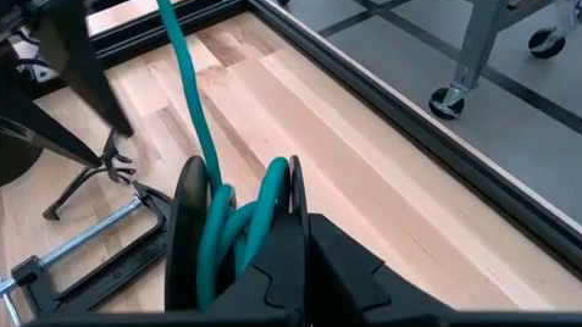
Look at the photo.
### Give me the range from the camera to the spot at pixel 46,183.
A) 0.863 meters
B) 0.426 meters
B)

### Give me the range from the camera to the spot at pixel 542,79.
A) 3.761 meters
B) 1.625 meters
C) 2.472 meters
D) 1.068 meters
B)

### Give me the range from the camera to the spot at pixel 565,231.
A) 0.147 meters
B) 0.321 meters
B)

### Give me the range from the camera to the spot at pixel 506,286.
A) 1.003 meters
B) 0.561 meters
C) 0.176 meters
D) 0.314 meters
D)

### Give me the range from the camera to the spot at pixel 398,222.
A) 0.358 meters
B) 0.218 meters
A)

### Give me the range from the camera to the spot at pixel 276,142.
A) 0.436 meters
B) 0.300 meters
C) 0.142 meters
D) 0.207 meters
A)

